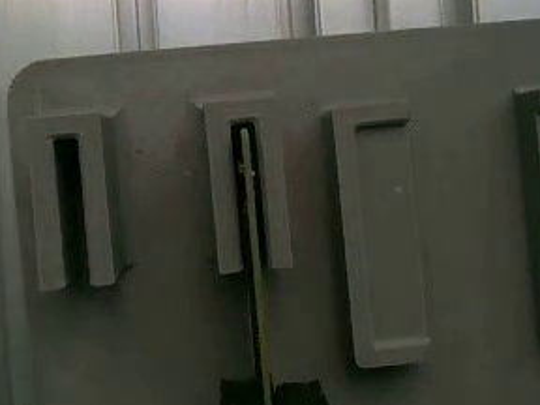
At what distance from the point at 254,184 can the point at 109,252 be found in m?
0.033

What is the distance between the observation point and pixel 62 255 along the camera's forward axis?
14.8 cm

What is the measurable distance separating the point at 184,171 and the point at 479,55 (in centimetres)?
7.5

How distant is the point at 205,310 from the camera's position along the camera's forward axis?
17.4 centimetres

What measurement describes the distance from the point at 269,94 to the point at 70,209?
53 millimetres

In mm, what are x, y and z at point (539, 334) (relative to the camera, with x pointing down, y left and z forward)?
(31, -63, 184)

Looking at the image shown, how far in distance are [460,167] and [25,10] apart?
0.110m

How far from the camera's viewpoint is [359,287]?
16.8 centimetres

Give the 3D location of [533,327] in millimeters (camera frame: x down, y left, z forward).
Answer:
(29, -62, 183)

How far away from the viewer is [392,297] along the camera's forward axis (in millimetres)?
170

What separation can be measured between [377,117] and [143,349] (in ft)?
0.247

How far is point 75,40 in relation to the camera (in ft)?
0.570

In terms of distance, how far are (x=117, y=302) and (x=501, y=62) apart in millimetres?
107

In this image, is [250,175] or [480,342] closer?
[250,175]

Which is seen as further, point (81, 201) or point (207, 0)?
point (207, 0)

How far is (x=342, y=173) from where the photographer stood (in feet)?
0.544

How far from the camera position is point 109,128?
0.158 meters

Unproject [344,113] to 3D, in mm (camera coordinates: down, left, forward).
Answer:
(-20, -16, 165)

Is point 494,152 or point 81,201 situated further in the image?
point 494,152

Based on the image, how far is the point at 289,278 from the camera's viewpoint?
176 millimetres

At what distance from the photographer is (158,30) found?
0.176 m
